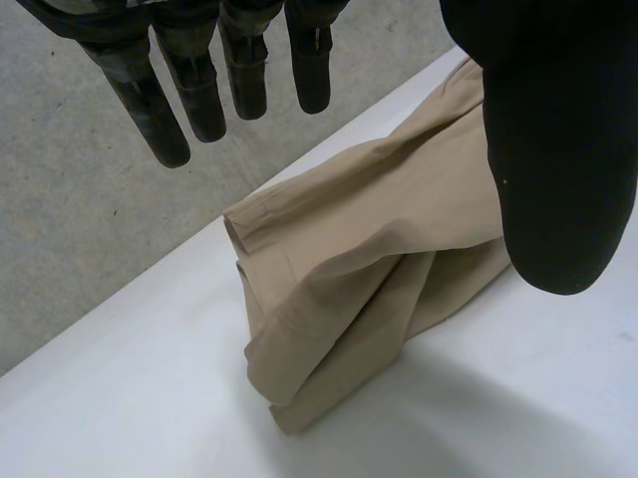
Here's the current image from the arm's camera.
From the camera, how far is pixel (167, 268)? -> 59.7 cm.
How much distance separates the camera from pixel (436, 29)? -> 83.1 cm.
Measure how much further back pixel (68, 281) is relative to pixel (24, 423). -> 15.6 cm.
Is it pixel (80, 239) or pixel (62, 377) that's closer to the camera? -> Pixel (62, 377).
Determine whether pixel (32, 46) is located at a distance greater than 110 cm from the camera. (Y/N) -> N.
